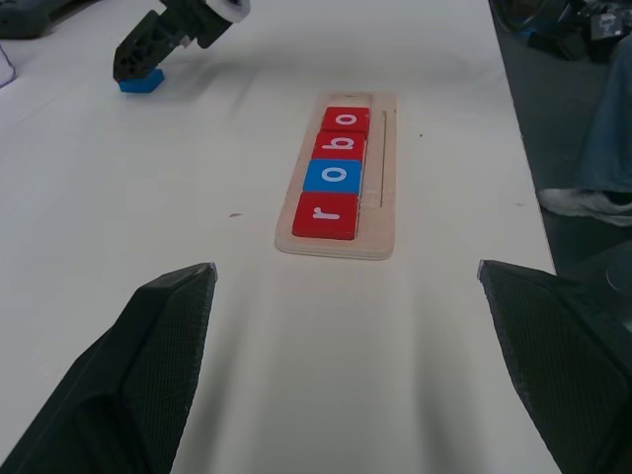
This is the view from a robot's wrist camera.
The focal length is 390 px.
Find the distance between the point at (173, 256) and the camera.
About 9 inches.
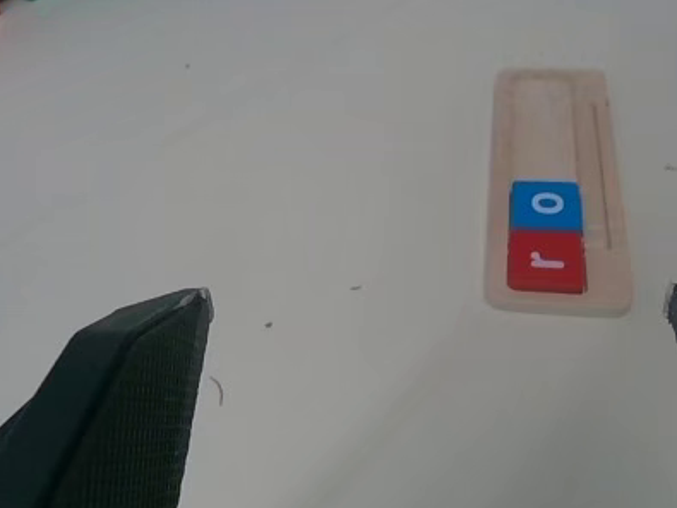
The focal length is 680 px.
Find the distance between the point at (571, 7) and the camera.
About 18 inches.
